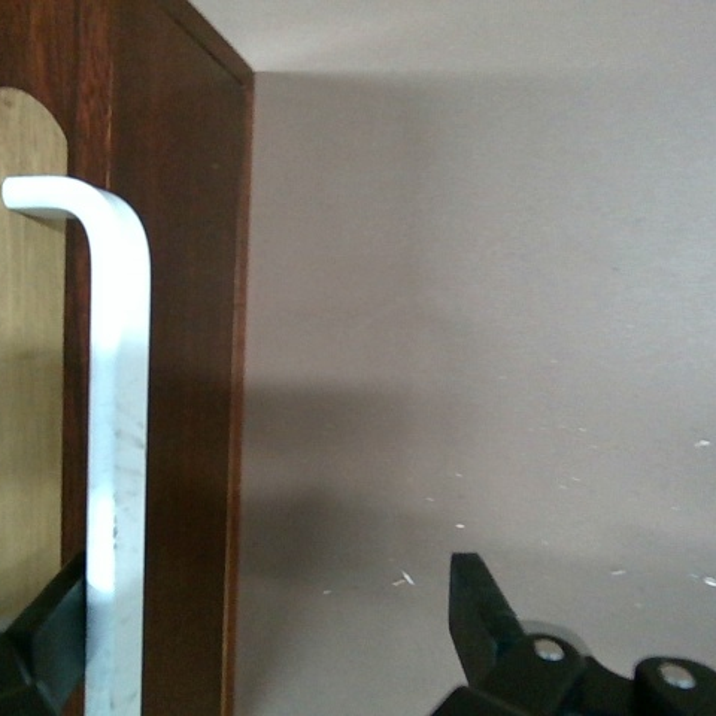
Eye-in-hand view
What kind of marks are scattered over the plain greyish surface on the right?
Small pale chips or flecks
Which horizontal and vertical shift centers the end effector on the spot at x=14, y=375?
Roughly 6.3 centimetres left and 6.2 centimetres up.
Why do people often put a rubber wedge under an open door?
It keeps the door from swinging shut.
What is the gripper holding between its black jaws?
The gripper's jaws are wide apart and are not holding anything.
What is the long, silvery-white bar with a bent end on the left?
A handle
